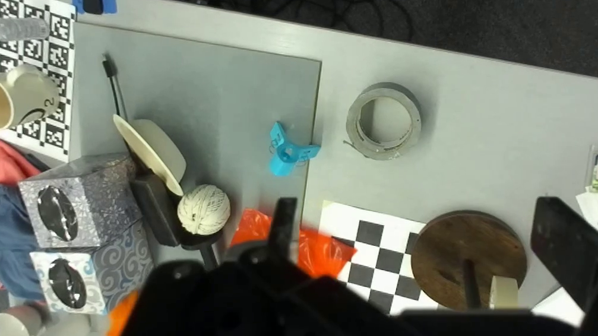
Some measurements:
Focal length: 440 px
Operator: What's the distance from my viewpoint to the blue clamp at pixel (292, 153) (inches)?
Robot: Approx. 24.9 in
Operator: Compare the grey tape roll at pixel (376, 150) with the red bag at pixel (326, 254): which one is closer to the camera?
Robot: The grey tape roll
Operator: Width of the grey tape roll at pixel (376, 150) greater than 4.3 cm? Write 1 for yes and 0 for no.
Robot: 1
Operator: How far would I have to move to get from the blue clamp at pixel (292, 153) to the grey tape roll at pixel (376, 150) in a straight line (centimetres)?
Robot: Approx. 12.2 cm
